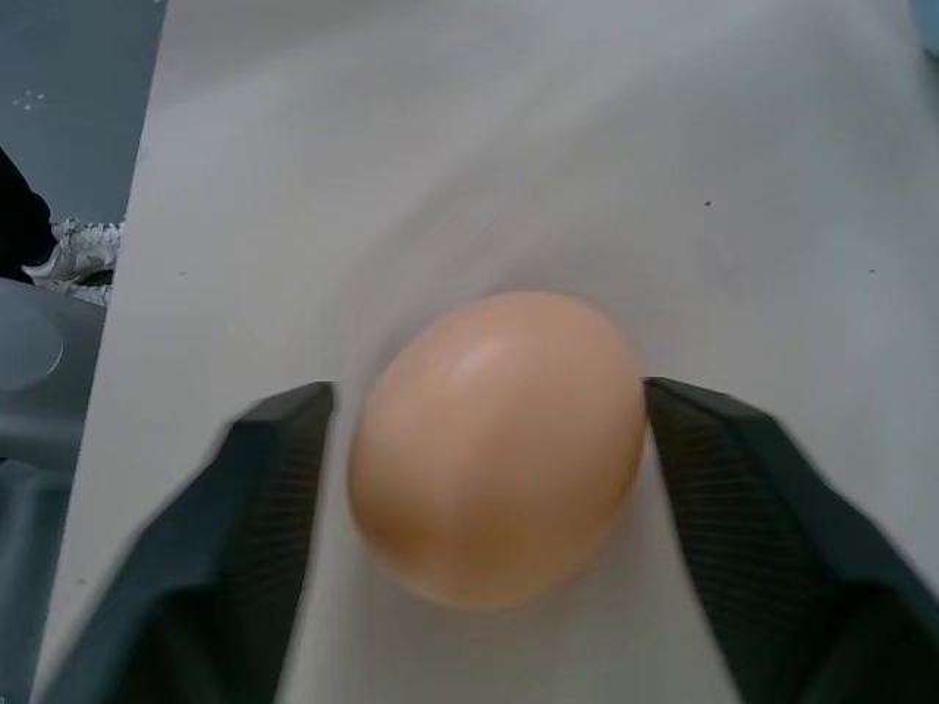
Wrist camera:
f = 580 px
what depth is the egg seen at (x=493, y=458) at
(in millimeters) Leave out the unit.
76
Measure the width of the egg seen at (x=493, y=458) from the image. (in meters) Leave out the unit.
0.041
